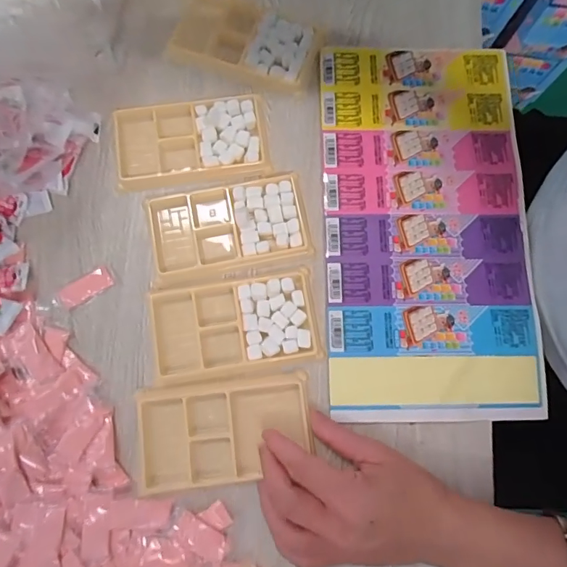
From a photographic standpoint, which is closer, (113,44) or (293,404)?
(293,404)

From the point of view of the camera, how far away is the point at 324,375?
33.7cm

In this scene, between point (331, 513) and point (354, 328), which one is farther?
point (354, 328)

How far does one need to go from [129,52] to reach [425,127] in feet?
0.918

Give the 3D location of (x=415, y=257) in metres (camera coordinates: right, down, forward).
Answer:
(0.111, -0.022, 0.358)

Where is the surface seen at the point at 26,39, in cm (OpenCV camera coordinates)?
(-18.2, -17.3, 30.0)

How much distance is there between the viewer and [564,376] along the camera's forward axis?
35.3cm

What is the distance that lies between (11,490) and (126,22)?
15.74 inches

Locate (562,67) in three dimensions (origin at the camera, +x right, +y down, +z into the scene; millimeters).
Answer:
(567, -440, 860)

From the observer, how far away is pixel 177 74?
39.5cm

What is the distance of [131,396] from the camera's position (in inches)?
13.26

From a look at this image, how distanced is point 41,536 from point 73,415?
3.33 inches

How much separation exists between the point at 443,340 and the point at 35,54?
1.247ft

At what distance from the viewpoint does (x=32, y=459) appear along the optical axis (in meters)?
0.311

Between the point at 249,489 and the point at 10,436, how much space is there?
0.181 metres

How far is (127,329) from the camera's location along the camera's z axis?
0.353 metres

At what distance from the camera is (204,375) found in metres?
0.335

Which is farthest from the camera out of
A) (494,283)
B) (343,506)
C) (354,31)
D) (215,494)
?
(354,31)

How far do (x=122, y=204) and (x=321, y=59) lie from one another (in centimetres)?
22.5

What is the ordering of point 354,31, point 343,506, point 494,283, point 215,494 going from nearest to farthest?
point 343,506 → point 215,494 → point 494,283 → point 354,31

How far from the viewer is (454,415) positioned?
0.332 metres

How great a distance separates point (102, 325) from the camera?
0.351 m

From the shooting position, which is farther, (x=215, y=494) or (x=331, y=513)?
(x=215, y=494)
